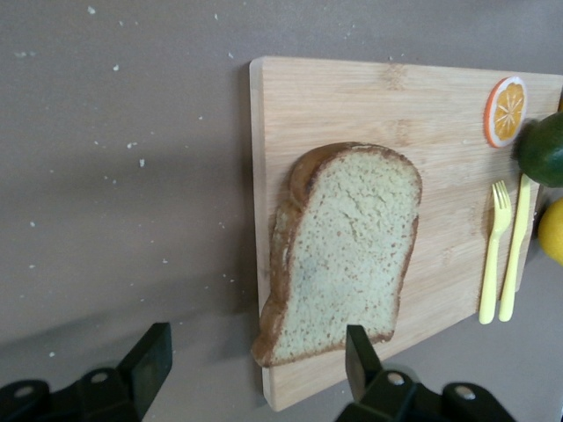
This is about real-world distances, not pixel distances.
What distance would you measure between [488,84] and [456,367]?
31.3cm

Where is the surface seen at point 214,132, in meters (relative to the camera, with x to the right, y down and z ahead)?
(-0.038, -0.044, 0.188)

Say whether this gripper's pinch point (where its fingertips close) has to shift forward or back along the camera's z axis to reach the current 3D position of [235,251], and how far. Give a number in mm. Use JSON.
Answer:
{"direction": "forward", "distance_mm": 50}

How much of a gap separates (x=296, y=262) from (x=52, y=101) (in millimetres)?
143

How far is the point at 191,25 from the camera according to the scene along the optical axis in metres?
0.168

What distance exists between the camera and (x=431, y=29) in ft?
0.810

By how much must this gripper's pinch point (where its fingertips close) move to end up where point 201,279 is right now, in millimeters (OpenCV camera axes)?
(-39, -19, 42)

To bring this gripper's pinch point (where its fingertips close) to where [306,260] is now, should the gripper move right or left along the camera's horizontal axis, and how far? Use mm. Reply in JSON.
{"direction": "right", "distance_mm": 24}

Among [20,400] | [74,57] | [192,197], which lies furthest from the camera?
[192,197]

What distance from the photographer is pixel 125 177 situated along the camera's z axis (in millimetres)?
171

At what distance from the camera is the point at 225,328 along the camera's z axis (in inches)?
8.81

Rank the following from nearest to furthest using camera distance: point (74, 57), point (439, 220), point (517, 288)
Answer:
point (74, 57)
point (439, 220)
point (517, 288)

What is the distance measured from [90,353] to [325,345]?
141mm

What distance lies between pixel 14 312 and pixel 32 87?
0.105 meters

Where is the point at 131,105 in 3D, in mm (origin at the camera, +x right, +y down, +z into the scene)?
(-74, -52, 165)

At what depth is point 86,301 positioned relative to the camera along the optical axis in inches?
6.94

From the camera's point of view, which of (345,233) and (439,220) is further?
(439,220)

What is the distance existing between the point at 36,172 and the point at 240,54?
116mm

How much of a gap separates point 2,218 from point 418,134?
251 mm

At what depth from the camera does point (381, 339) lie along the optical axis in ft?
0.839

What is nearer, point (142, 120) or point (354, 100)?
point (142, 120)

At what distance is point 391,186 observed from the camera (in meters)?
0.220

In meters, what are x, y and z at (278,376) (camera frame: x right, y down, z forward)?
(-0.004, 0.115, 0.238)

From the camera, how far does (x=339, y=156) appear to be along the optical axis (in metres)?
0.194

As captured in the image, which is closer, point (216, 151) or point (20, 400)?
point (20, 400)

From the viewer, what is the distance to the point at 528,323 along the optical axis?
1.527 ft

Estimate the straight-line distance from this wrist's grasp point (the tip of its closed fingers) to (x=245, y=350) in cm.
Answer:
8.3
